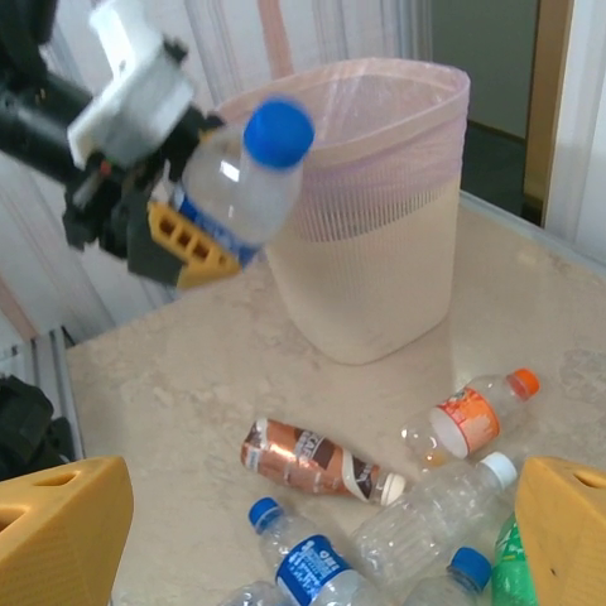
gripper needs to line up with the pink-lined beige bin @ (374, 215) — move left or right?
right
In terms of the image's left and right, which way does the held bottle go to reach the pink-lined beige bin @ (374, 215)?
right
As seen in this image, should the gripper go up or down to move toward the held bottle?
up
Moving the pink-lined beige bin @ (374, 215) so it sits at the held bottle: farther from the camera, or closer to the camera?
closer
